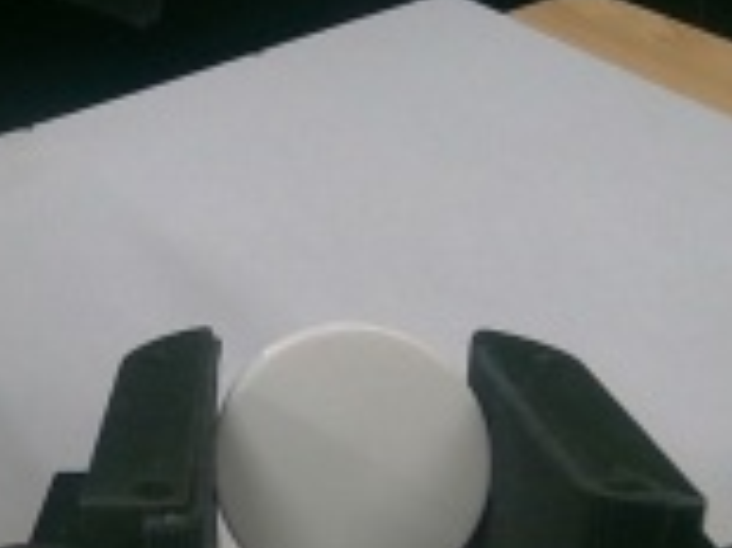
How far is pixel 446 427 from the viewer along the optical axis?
8.6 centimetres

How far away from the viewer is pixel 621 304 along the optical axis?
35.7 centimetres

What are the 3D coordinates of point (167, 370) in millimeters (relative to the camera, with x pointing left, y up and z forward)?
(16, -8, 83)

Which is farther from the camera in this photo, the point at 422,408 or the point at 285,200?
the point at 285,200

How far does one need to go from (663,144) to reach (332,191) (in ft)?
0.462

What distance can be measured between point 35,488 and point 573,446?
0.241m

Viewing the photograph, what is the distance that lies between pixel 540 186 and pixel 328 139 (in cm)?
9.6

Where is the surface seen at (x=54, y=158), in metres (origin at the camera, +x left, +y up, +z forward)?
(0.139, 0.052, 0.446)

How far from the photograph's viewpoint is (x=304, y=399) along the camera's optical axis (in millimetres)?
84

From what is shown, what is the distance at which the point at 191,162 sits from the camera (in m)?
0.440

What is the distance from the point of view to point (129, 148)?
1.481ft

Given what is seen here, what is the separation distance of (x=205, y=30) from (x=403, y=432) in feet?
3.855

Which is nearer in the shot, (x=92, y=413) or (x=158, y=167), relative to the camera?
(x=92, y=413)

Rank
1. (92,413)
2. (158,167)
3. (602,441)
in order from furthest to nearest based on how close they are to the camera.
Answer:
(158,167), (92,413), (602,441)

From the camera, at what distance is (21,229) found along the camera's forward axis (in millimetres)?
397

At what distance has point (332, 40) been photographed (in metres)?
0.548

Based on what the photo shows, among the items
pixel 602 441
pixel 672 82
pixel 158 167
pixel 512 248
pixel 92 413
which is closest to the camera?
pixel 602 441

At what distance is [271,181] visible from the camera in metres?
0.427

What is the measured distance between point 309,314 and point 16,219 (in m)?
0.135

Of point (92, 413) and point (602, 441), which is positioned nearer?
point (602, 441)

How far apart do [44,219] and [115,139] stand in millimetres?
72

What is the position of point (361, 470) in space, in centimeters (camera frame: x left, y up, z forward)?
(0.1, -1.6, 8.5)

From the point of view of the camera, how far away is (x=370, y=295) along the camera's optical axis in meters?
0.360
